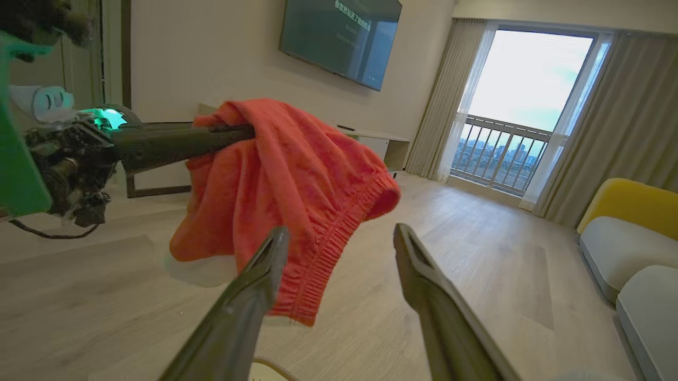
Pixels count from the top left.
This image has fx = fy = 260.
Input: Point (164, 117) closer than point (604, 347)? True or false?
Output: False.
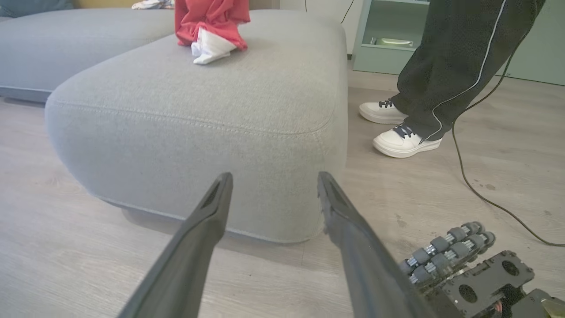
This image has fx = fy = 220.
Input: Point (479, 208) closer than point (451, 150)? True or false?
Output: True.
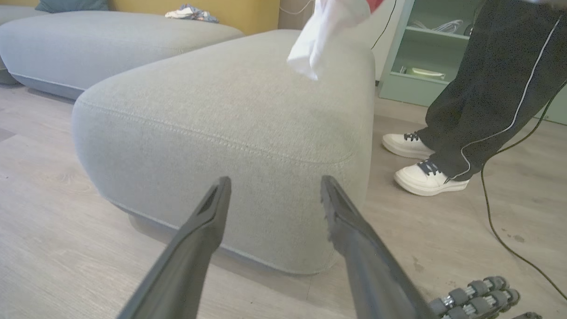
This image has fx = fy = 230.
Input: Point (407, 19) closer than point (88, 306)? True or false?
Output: False.
